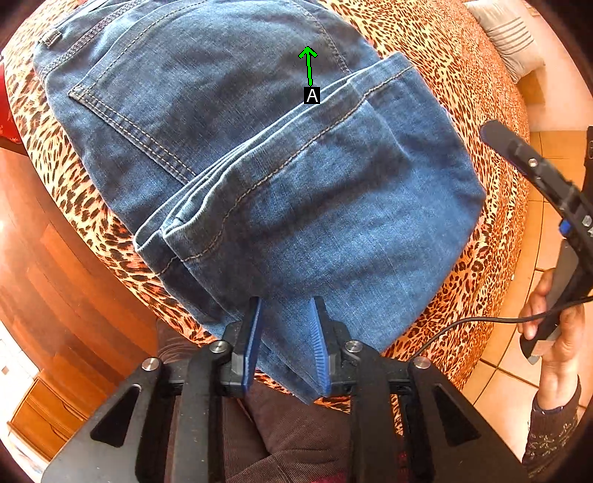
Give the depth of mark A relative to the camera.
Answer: approximately 0.134 metres
